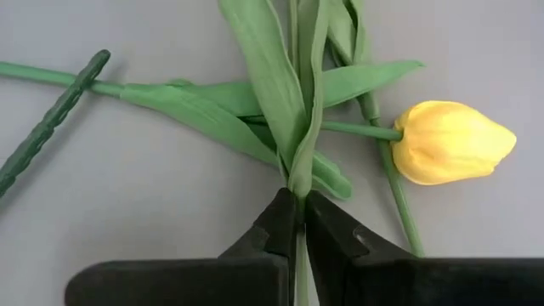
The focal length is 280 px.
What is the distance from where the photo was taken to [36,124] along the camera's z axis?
0.339ft

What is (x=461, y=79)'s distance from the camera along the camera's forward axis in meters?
0.143

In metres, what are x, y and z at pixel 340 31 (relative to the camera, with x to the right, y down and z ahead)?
(0.029, -0.055, 0.121)

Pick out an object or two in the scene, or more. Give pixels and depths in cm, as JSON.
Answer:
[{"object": "stem", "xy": [299, 183], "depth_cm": 10.0}]

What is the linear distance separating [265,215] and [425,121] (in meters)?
0.073

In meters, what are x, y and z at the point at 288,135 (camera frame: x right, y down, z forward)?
(0.005, -0.008, 0.103)

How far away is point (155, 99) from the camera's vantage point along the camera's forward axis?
0.104 meters

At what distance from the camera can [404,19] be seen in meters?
0.138

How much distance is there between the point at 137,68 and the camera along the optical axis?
0.366 ft

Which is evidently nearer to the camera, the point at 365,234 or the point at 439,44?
the point at 365,234

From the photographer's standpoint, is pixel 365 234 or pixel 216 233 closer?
pixel 365 234

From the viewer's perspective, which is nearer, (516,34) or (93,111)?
(93,111)

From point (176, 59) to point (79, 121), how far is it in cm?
4.5

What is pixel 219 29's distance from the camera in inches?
4.68

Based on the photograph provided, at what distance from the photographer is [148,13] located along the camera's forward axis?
113 millimetres

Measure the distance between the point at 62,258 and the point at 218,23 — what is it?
0.370 feet

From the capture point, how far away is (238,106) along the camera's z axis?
0.110 m

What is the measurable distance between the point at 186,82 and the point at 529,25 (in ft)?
0.621
